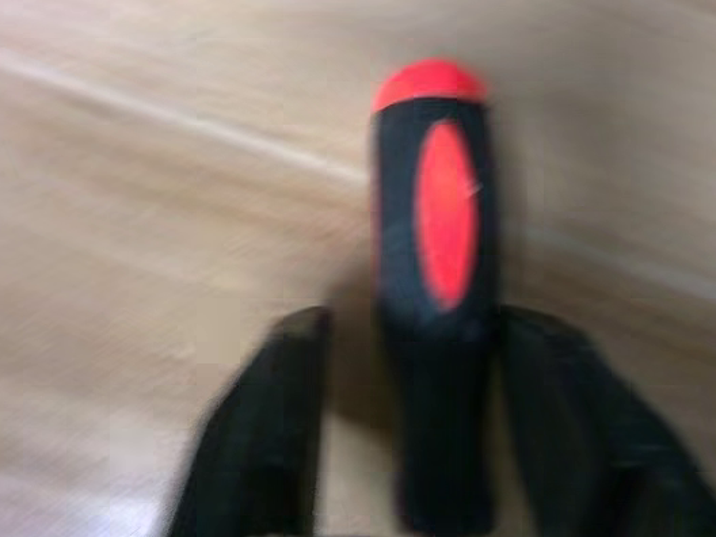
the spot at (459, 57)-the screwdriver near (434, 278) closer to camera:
The screwdriver near (434, 278).
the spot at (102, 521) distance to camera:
10.3cm.
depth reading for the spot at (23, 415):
10.6cm.
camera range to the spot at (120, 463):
10.5cm.
